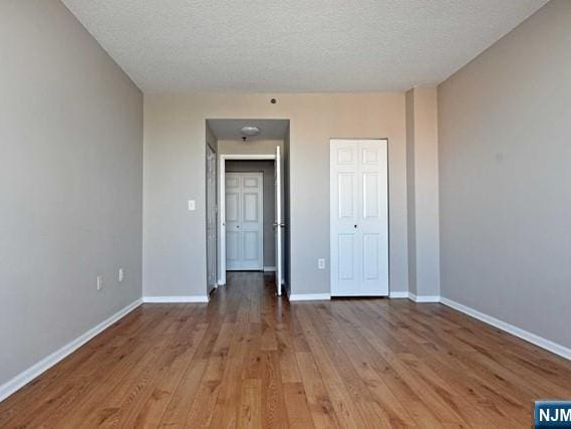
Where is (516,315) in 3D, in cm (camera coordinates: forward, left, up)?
(292, -184, -81)

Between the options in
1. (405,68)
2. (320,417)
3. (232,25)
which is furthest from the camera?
(405,68)

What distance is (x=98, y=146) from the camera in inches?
118

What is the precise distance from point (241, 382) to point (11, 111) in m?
1.95

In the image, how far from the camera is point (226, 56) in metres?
3.27

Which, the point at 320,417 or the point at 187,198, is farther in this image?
the point at 187,198

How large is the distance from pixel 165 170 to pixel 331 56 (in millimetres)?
2224

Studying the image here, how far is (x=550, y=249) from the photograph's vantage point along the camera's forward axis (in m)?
2.59

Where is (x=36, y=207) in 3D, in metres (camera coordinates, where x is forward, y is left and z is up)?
(2.11, 1.50, 0.04)

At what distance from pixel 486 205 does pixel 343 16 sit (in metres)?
2.06

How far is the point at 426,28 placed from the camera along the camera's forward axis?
2.89 meters

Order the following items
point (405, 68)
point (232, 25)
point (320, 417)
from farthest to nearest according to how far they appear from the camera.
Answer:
point (405, 68)
point (232, 25)
point (320, 417)

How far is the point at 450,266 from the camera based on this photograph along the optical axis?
3919 millimetres

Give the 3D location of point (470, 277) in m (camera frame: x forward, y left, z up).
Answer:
(3.56, -1.80, -0.62)

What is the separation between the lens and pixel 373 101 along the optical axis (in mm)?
4350

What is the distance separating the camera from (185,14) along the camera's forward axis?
2.60 meters

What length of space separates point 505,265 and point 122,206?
3510mm

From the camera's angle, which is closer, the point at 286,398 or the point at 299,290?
the point at 286,398

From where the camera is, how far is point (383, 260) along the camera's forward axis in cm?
439

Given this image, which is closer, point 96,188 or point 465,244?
point 96,188

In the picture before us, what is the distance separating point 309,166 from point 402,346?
2.33 metres

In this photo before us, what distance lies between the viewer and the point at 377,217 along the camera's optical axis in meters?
4.38

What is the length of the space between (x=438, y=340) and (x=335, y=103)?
2810 mm
